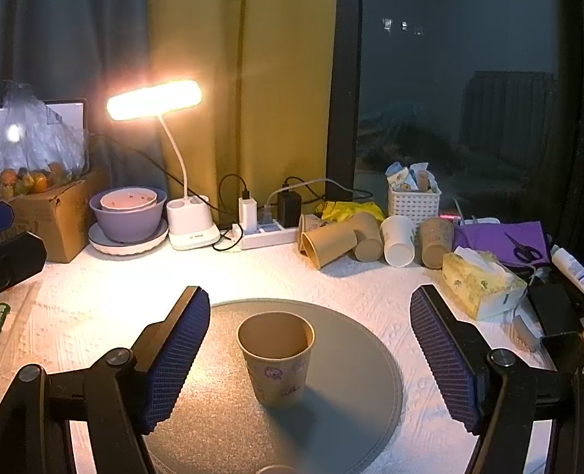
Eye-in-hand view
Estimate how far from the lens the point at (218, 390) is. approx. 33.2 cm
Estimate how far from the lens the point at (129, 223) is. approx. 58.6 cm
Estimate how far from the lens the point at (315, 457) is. approx. 26.0 cm
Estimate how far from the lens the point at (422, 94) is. approx. 87.0 cm
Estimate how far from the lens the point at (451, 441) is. approx. 26.3 cm
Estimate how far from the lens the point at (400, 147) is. approx. 93.1 cm
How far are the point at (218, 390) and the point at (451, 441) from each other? approx. 24.7 cm
